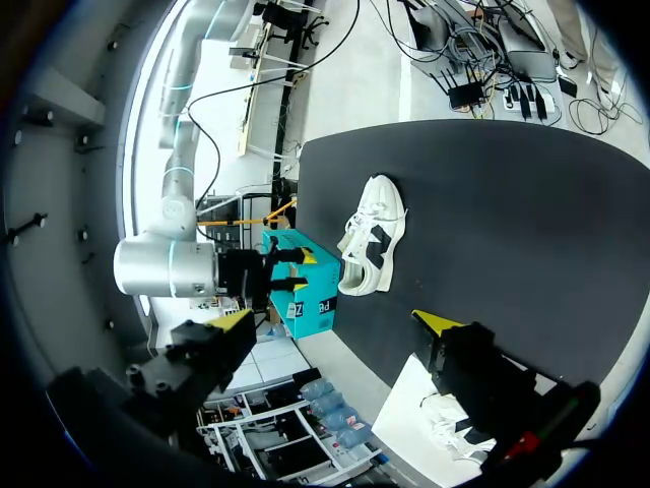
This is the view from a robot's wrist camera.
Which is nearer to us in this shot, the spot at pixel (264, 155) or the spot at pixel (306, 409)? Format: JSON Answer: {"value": "spot at pixel (306, 409)"}
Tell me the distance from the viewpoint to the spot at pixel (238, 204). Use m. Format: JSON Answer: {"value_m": 2.74}
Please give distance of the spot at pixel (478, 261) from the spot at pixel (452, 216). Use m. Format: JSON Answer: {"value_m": 0.10}
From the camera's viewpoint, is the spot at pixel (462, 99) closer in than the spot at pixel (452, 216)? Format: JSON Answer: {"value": false}
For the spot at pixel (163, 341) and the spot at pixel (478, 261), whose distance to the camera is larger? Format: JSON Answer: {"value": "spot at pixel (163, 341)"}
